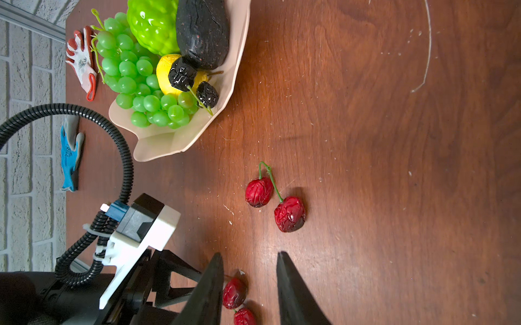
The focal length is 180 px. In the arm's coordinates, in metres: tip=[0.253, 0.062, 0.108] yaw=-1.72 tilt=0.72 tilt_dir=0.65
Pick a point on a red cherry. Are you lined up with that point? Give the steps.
Red cherry: pixel (290, 211)
Going straight down, the gripper lands at: (299, 217)
Gap right in the picture ≈ -0.008 m
Gap up in the picture ≈ 0.005 m
Picture right, in the arm's axes = (cos(yaw), sin(yaw)) = (cos(-1.72), sin(-1.72)) = (-0.149, -0.989)
Picture up, in the arm's axes = (-sin(yaw), cos(yaw)) = (0.989, -0.149)
Move = gap right · picture right + gap up · picture up = -0.008 · (-0.149, -0.989) + 0.005 · (0.989, -0.149) = (0.006, 0.007) m
New position = tip + move = (0.253, 0.062) + (0.006, 0.007) = (0.259, 0.069) m
Length of the move = √(0.006² + 0.007²) = 0.009 m
Lined up (within 0.02 m)? 0.009 < 0.02, so yes
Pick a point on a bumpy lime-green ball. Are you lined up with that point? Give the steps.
Bumpy lime-green ball: pixel (151, 15)
Going straight down, the gripper lands at: (299, 217)
Gap right in the picture ≈ -0.146 m
Gap up in the picture ≈ 0.200 m
Picture right, in the arm's axes = (cos(yaw), sin(yaw)) = (cos(-1.72), sin(-1.72)) = (-0.149, -0.989)
Picture up, in the arm's axes = (-sin(yaw), cos(yaw)) = (0.989, -0.149)
Move = gap right · picture right + gap up · picture up = -0.146 · (-0.149, -0.989) + 0.200 · (0.989, -0.149) = (0.220, 0.115) m
New position = tip + move = (0.253, 0.062) + (0.220, 0.115) = (0.473, 0.177) m
Length of the move = √(0.220² + 0.115²) = 0.248 m
Lined up (within 0.02 m)? 0.248 ≥ 0.02, so no
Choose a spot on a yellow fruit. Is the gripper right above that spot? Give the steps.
Yellow fruit: pixel (167, 60)
Going straight down, the gripper lands at: (299, 217)
Gap right in the picture ≈ -0.143 m
Gap up in the picture ≈ 0.160 m
Picture right, in the arm's axes = (cos(yaw), sin(yaw)) = (cos(-1.72), sin(-1.72)) = (-0.149, -0.989)
Picture up, in the arm's axes = (-sin(yaw), cos(yaw)) = (0.989, -0.149)
Move = gap right · picture right + gap up · picture up = -0.143 · (-0.149, -0.989) + 0.160 · (0.989, -0.149) = (0.180, 0.118) m
New position = tip + move = (0.253, 0.062) + (0.180, 0.118) = (0.433, 0.180) m
Length of the move = √(0.180² + 0.118²) = 0.215 m
Lined up (within 0.02 m)? 0.215 ≥ 0.02, so no
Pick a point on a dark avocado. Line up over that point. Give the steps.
Dark avocado: pixel (201, 22)
Going straight down, the gripper lands at: (299, 217)
Gap right in the picture ≈ -0.085 m
Gap up in the picture ≈ 0.179 m
Picture right, in the arm's axes = (cos(yaw), sin(yaw)) = (cos(-1.72), sin(-1.72)) = (-0.149, -0.989)
Picture up, in the arm's axes = (-sin(yaw), cos(yaw)) = (0.989, -0.149)
Move = gap right · picture right + gap up · picture up = -0.085 · (-0.149, -0.989) + 0.179 · (0.989, -0.149) = (0.190, 0.057) m
New position = tip + move = (0.253, 0.062) + (0.190, 0.057) = (0.443, 0.119) m
Length of the move = √(0.190² + 0.057²) = 0.198 m
Already lined up (within 0.02 m)? 0.198 ≥ 0.02, so no
